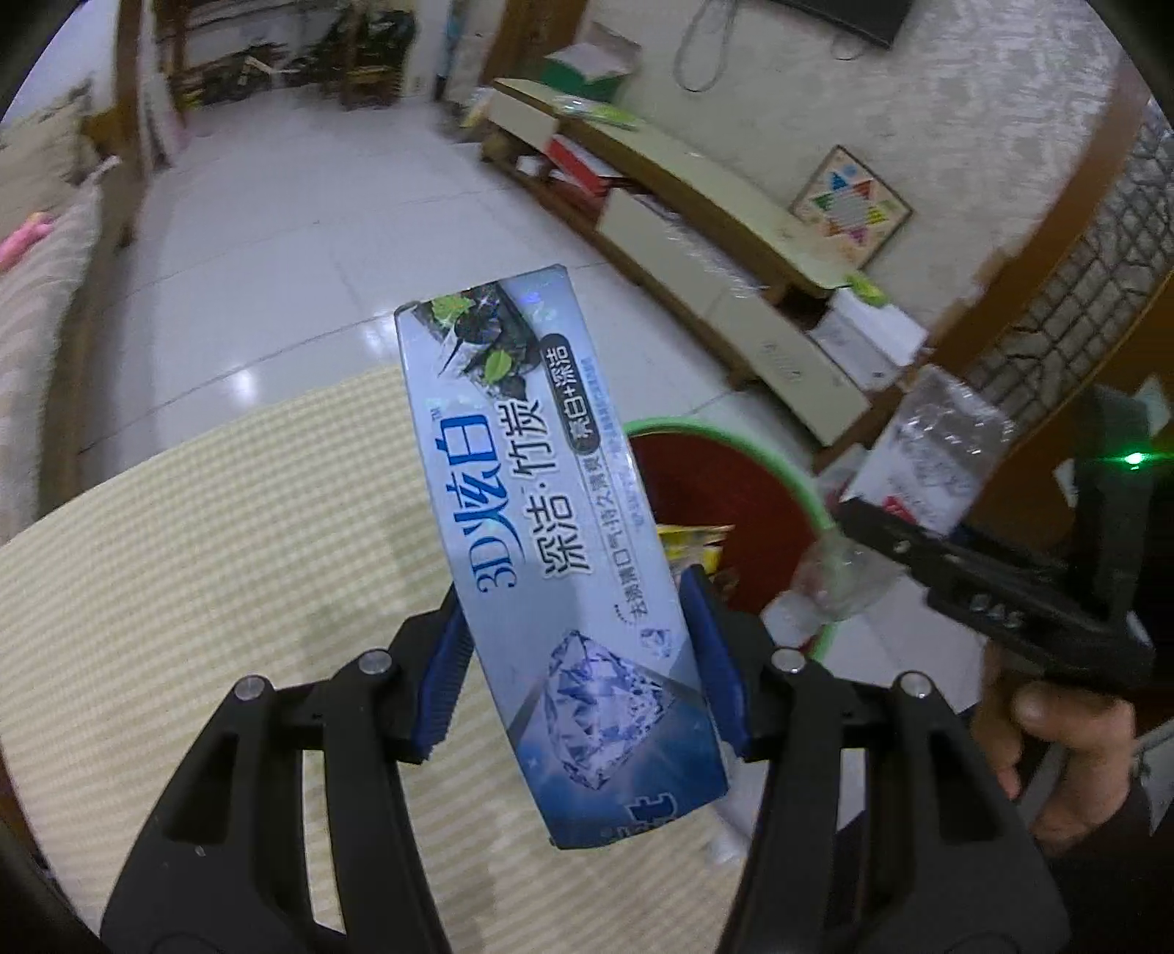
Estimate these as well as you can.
> Is the blue-and-silver toothpaste box at pixel (544, 514) narrow enough to fit between fingers that open to 2.2 cm? Reply YES or NO.
NO.
> Using the blue-and-silver toothpaste box at pixel (544, 514) as the baseline, is the bottle farther from the camera or closer to it?
farther
> Which way, left or right, should the bottle be dragged across the image to reach the blue-and-silver toothpaste box at pixel (544, 514)?
left
> hey, quick one: if someone slid the white box at pixel (866, 338) over to the blue-and-silver toothpaste box at pixel (544, 514), would it be getting closer to the camera or farther from it?
closer
> Keeping the white box at pixel (866, 338) where it is, which way must the blue-and-silver toothpaste box at pixel (544, 514) be moved to reach it, right or left?
right
> Take the white box at pixel (866, 338) as the reference point: in the frame, is the blue-and-silver toothpaste box at pixel (544, 514) up or down from it?
down
